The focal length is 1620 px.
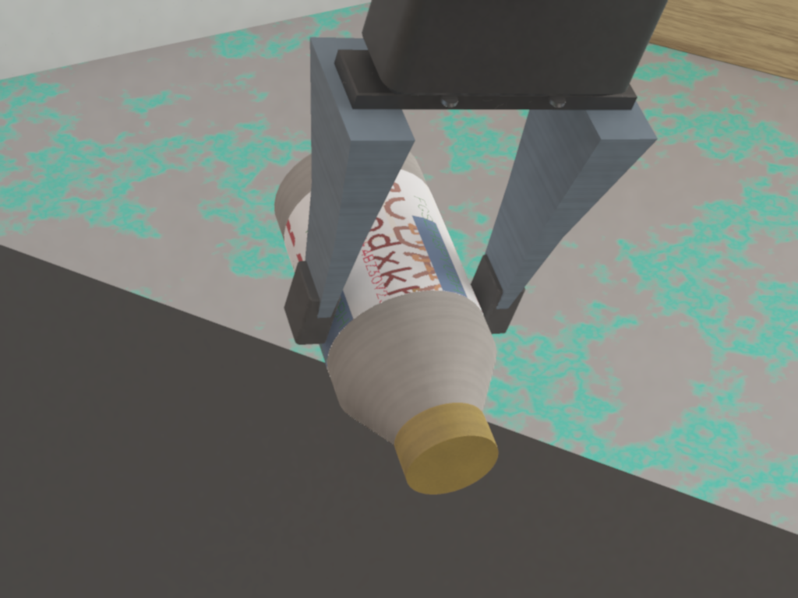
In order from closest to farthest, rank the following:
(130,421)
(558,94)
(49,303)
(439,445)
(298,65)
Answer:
(558,94) → (439,445) → (130,421) → (49,303) → (298,65)

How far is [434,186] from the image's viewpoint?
210.3 centimetres

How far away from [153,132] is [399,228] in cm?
171.8

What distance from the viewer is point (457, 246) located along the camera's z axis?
78.85 inches

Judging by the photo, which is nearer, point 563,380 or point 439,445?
point 439,445

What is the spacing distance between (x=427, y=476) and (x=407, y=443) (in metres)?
0.013

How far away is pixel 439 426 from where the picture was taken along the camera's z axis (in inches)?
19.42

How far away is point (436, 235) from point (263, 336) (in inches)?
52.95

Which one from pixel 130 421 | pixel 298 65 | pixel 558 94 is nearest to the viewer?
pixel 558 94

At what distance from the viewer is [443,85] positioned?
0.442m

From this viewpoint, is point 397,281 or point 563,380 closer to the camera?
point 397,281

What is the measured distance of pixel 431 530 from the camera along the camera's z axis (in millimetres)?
783

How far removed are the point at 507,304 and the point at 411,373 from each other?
51 mm

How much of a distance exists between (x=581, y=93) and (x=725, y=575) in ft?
1.212

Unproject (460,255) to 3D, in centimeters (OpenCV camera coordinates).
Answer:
(7.6, -5.3, 198.8)

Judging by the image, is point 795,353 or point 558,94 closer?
point 558,94

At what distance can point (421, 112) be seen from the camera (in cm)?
224.2

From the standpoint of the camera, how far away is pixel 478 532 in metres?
0.782

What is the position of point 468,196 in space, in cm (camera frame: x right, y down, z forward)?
(9.0, -13.2, 208.6)

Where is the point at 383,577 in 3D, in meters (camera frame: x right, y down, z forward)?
(-0.007, 0.131, 0.760)

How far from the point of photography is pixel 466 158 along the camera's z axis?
2.154 metres

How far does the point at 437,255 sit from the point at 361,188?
0.075 metres

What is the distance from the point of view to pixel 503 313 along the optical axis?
53.8 centimetres
